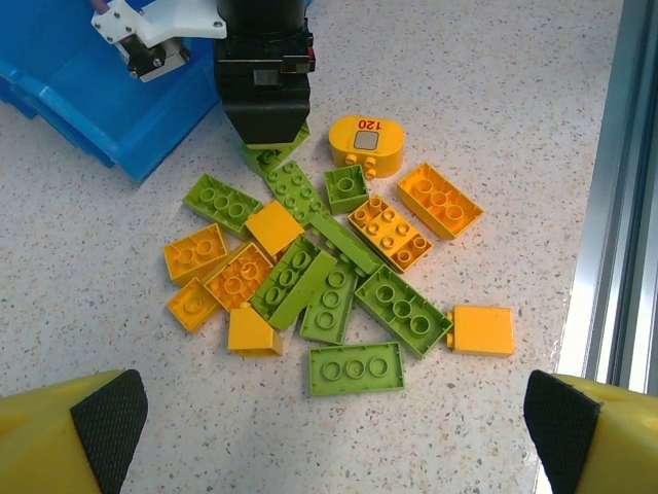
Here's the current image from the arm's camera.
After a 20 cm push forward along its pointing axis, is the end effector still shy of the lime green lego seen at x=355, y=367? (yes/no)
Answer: no
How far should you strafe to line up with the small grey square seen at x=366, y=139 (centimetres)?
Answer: 2.5 cm to the right
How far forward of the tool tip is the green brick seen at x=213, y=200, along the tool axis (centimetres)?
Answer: approx. 24.8 cm
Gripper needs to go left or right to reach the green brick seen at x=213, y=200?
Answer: left
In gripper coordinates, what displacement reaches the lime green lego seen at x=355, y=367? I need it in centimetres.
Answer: 1.4 cm to the right; 12.8 cm down; 14.1 cm forward
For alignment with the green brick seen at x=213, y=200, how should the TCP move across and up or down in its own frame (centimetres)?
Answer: 10.3 cm to the left; 4.6 cm down
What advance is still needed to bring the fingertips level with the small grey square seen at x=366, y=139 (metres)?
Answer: approx. 0.266 m
